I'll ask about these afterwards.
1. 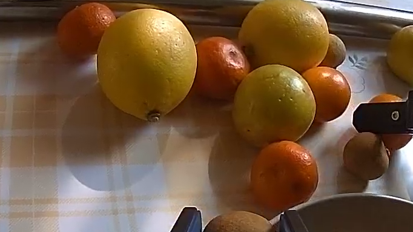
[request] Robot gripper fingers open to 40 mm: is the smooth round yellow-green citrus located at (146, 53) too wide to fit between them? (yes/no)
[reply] yes
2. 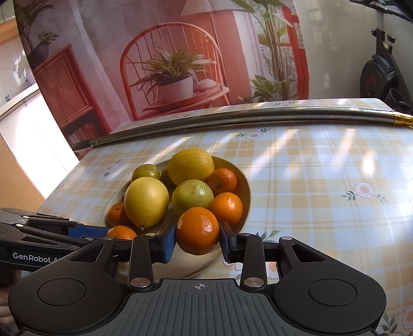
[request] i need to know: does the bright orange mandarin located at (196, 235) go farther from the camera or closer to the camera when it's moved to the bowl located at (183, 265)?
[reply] farther
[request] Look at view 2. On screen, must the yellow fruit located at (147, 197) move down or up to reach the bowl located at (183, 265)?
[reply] down
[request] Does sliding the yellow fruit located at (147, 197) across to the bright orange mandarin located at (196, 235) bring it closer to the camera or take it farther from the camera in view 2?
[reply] closer
